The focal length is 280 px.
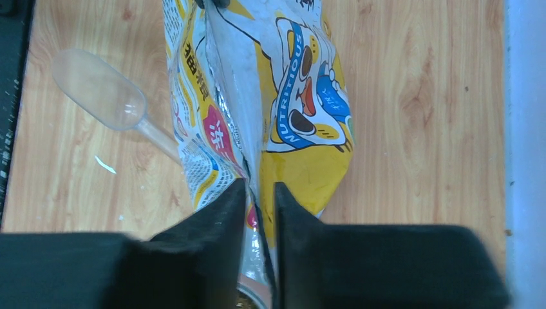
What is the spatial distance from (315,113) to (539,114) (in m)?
0.423

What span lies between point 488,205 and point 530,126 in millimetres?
141

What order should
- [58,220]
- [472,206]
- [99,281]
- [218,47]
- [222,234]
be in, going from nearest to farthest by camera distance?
1. [99,281]
2. [222,234]
3. [218,47]
4. [58,220]
5. [472,206]

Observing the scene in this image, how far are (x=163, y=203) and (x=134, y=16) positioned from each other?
262 mm

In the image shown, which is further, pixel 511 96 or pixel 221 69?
pixel 511 96

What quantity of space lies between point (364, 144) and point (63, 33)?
1.460 feet

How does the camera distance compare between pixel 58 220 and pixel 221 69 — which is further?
pixel 58 220

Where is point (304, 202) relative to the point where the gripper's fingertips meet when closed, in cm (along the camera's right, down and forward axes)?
(2.7, 1.2, 1.8)

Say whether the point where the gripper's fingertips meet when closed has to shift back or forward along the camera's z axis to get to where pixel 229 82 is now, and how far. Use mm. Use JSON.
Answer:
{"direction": "back", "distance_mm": 20}

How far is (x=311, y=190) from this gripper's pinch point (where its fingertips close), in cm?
4.0

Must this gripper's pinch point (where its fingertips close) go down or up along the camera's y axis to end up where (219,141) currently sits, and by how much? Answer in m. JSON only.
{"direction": "up", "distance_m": 0.025}

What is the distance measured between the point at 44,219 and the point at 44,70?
195mm

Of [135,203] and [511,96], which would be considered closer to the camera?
[135,203]

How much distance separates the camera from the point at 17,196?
345 mm

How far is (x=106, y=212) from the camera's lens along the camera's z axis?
35.6 cm

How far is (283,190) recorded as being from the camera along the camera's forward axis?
0.419 feet

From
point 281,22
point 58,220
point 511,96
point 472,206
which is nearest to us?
point 281,22

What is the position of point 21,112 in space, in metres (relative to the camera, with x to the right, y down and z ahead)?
(-0.321, -0.052, 0.353)

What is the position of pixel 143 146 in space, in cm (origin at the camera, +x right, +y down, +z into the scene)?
(-16.9, -0.9, 36.9)

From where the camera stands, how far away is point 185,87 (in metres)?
0.182

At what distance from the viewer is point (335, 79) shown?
289 mm

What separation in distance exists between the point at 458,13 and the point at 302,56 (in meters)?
0.410

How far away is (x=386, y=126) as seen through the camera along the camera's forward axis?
16.34 inches

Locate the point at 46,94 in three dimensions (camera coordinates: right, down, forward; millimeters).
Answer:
(-294, -77, 358)

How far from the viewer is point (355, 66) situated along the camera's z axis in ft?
1.366

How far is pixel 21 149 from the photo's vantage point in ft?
1.146

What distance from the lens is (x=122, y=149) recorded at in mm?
365
